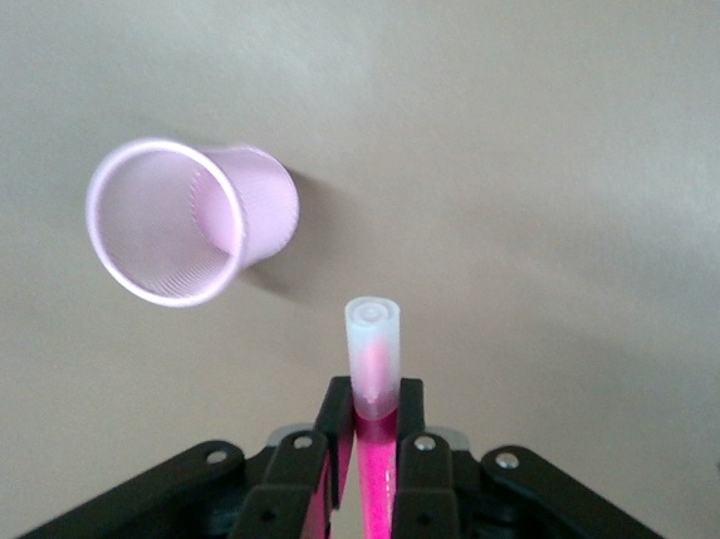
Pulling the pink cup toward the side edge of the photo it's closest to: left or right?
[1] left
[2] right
1
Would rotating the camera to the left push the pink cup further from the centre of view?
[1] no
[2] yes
1
